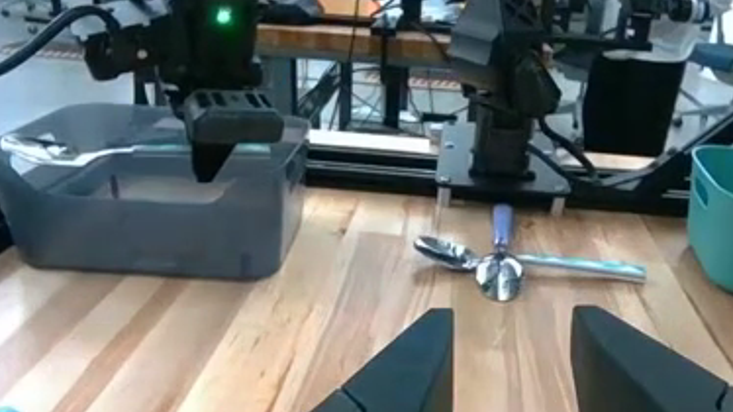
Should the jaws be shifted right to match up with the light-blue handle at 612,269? yep
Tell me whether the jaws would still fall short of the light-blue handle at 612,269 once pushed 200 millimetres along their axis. yep
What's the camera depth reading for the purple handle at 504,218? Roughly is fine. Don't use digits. five hundred fifty-eight millimetres
